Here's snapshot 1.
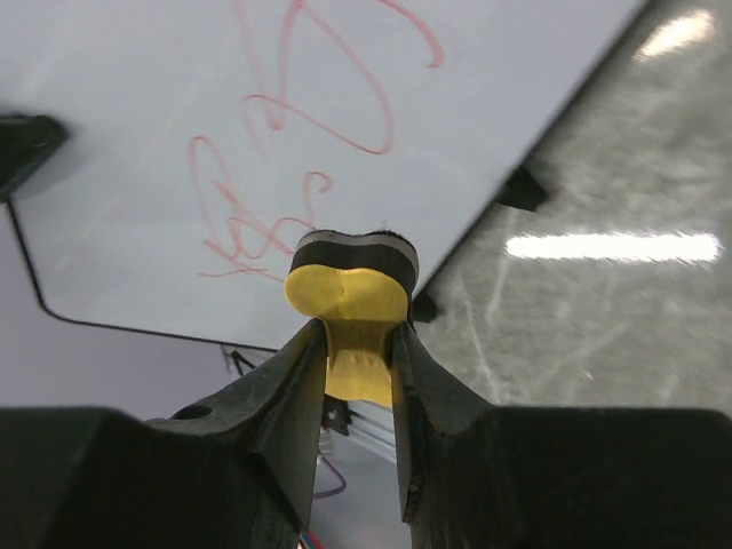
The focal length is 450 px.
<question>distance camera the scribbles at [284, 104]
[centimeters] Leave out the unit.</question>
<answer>23.9</answer>
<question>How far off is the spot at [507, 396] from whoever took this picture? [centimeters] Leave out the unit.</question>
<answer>37.1</answer>
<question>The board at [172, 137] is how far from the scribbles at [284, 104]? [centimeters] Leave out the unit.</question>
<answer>7.1</answer>
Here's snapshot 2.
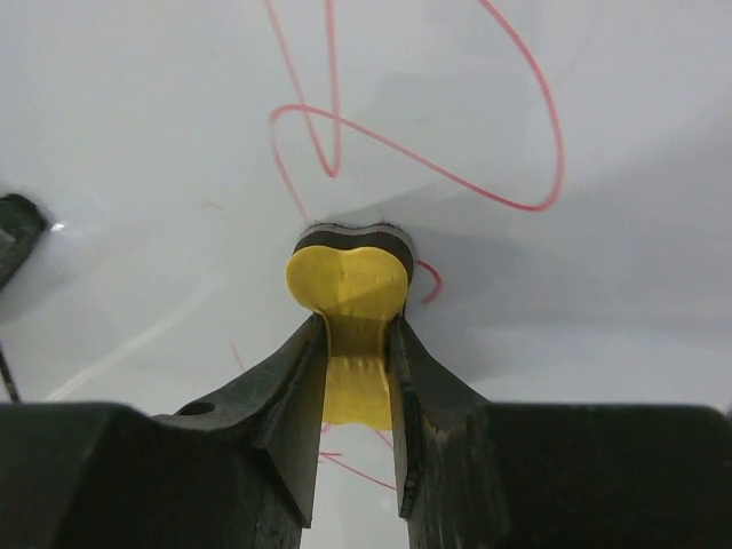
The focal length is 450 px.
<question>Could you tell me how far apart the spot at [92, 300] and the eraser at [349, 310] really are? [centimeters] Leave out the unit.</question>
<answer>11.9</answer>
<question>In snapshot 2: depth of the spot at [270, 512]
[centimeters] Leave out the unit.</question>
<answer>7.4</answer>
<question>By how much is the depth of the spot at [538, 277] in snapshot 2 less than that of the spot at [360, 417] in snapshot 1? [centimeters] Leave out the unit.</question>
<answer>41.6</answer>
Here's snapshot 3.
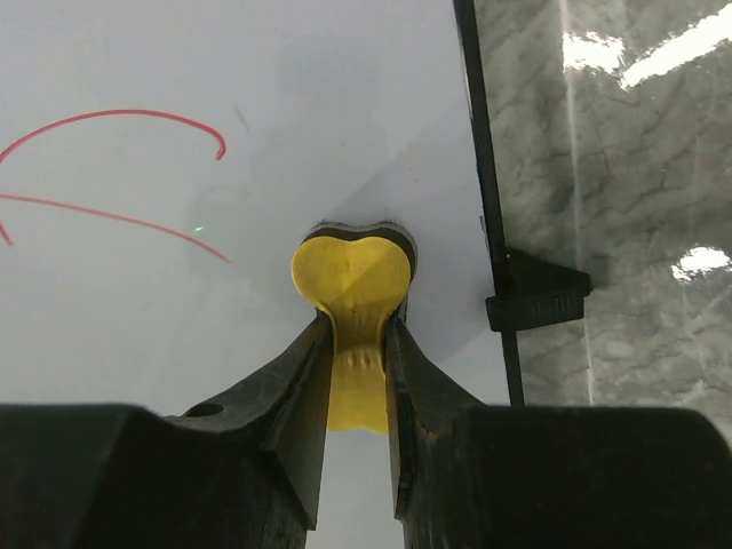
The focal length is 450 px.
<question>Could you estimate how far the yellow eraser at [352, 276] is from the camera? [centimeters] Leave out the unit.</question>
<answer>13.4</answer>
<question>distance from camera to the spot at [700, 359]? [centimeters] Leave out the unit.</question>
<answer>13.2</answer>
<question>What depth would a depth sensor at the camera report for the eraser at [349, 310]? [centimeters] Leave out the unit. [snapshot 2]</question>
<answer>13.0</answer>
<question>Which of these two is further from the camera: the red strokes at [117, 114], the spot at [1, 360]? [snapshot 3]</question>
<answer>spot at [1, 360]</answer>
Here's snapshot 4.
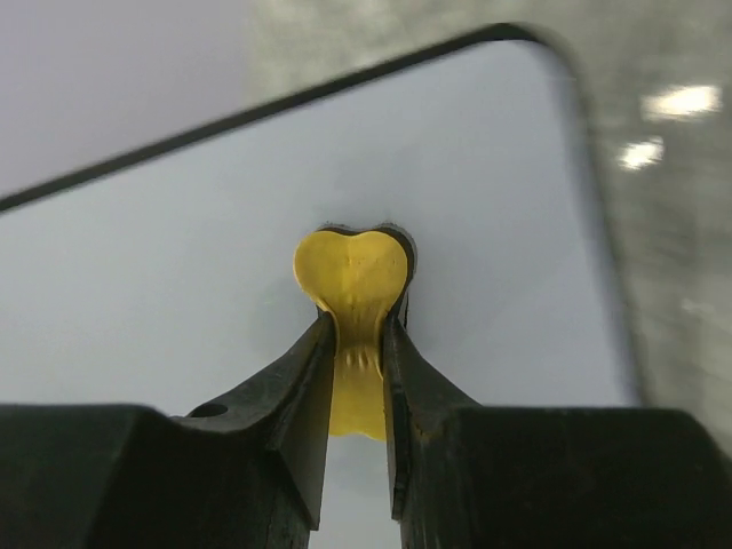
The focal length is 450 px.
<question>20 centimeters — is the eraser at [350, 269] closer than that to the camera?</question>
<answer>Yes.</answer>
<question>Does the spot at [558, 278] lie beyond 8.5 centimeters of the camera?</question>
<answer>Yes.</answer>
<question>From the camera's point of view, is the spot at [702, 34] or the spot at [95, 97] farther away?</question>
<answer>spot at [95, 97]</answer>
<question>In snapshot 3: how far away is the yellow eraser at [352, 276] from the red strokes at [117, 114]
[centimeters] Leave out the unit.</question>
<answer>8.8</answer>
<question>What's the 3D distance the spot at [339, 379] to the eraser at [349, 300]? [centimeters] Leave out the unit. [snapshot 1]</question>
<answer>3.4</answer>
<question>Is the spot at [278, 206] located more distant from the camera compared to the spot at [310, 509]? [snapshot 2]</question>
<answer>Yes.</answer>
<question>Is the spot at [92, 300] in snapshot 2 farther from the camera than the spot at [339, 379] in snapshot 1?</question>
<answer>Yes.</answer>
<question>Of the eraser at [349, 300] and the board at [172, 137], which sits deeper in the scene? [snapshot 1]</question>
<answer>board</answer>
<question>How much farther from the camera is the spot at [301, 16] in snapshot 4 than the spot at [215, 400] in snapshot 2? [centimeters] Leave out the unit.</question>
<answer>29.6</answer>
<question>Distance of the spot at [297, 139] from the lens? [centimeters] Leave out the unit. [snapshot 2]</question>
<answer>13.7</answer>
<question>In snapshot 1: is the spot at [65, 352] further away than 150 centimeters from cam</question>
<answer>No.</answer>
